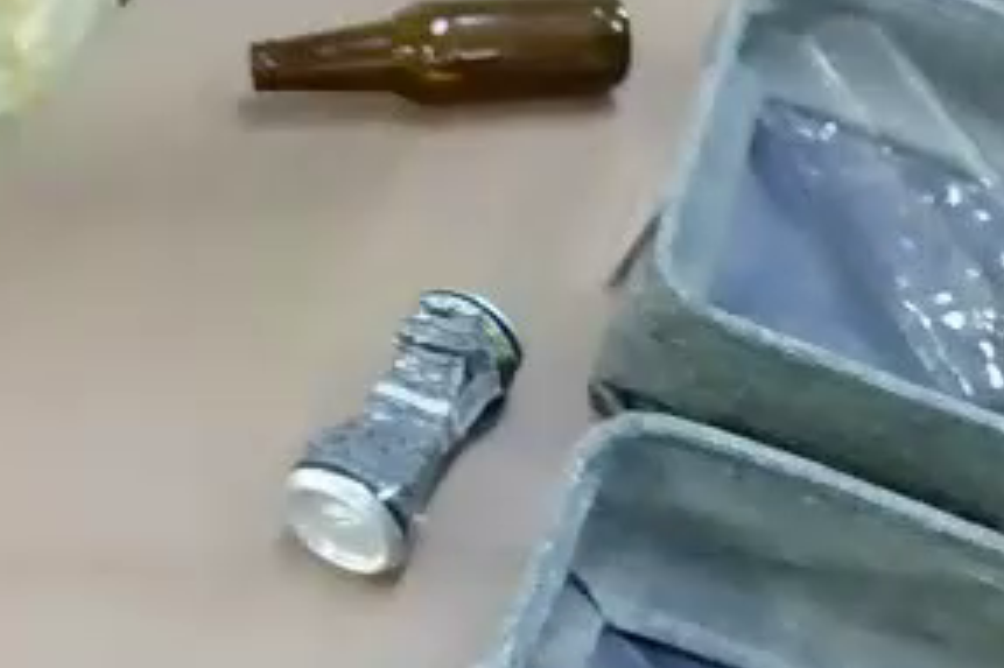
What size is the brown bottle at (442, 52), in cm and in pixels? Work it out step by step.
Real span ≈ 18.9 cm
Edge pixels: (252, 63), (626, 42)
Span in pixels = √((626 - 252)² + (63 - 42)²) = 375 px
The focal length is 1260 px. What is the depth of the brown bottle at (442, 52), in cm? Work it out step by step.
Distance = focal length × real span / span in pixels = 1260 × 18.9 / 375 = 63.5 cm
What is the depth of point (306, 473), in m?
0.45
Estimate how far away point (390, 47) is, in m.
0.59
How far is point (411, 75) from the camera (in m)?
0.60
